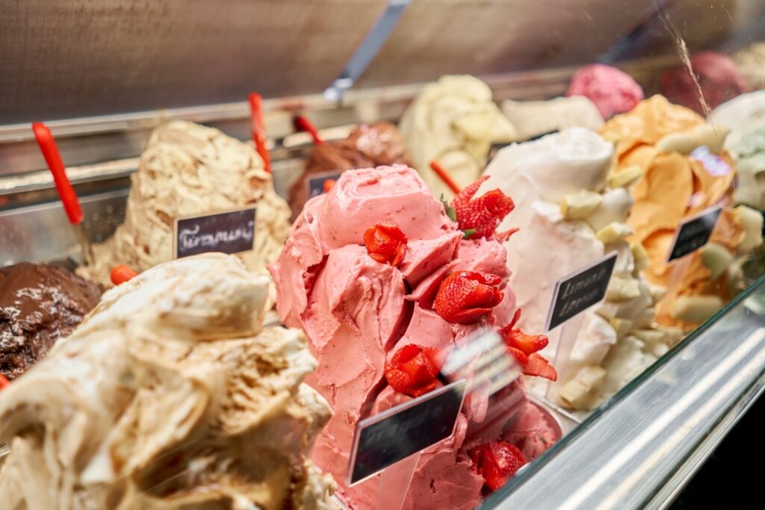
[request] Distance from the strawberry garnish on gelato at (528, 349) to the orange-colored gelato at (676, 194)? Answer in a sentence.
[reply] They're about 33.2 cm apart.
[request] How far away does the gelato swirl at (191, 191) sit from the point where this was shot? Answer in a sentence.
[reply] It's about 83.9 cm away.
[request] Say the depth of the orange-colored gelato at (676, 194). Answer in a sentence.
[reply] It's about 89.5 cm away.
[request] Pick the nearer of the chocolate gelato at (350, 156) and the strawberry garnish on gelato at (528, 349). Answer in a sentence.
[reply] The strawberry garnish on gelato is in front.
[request] am i right that the surface at (148, 396) is further from camera than the surface at (748, 130)
[reply] No.
